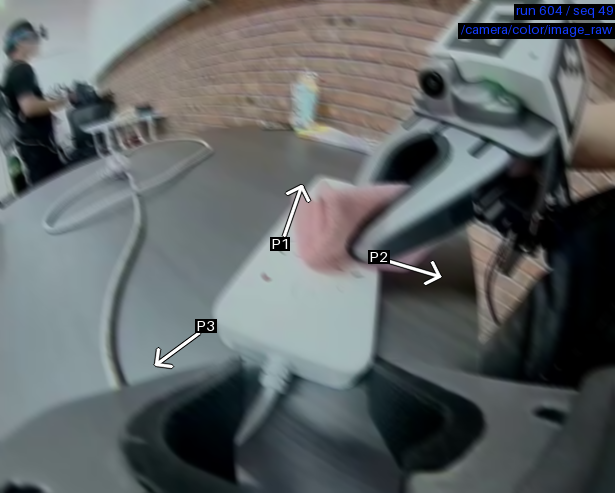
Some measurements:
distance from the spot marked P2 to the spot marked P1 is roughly 223 mm
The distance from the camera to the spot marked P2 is 183 mm.
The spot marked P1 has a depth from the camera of 304 mm.
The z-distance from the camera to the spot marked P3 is 90 mm.
